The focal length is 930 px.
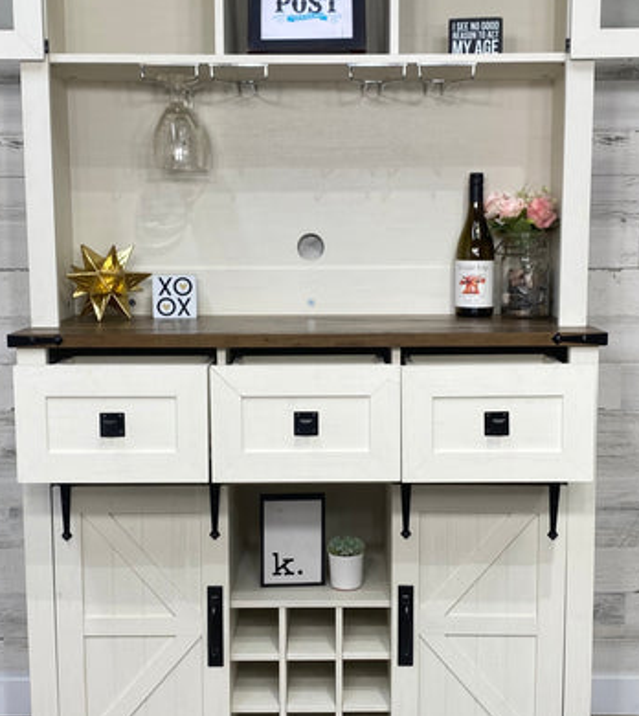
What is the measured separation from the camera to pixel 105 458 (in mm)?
1899

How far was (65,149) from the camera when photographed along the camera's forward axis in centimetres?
223

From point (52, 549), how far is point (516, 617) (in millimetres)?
1032

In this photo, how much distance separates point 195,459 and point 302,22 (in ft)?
3.25

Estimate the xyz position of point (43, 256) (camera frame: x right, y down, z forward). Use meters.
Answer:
(-0.61, -0.23, 2.05)

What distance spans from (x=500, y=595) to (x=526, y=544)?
13 cm

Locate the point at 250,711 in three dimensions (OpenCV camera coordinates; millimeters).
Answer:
(-155, 789, 2127)

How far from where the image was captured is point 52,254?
204 cm

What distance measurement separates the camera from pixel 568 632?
208 centimetres

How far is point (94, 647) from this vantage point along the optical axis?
2.09 m

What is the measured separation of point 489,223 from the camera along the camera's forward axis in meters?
2.25

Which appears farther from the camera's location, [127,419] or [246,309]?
[246,309]

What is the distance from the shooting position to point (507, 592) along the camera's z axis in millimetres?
2082

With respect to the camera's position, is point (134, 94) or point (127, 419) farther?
point (134, 94)

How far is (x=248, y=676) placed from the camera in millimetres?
2240

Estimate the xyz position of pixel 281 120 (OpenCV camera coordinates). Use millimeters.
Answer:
(-93, -591, 2285)

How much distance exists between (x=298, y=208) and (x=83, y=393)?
0.75 metres

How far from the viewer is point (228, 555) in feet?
6.82

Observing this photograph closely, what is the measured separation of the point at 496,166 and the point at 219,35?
30.4 inches

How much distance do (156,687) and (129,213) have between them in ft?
3.66

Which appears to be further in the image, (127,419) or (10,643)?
(10,643)
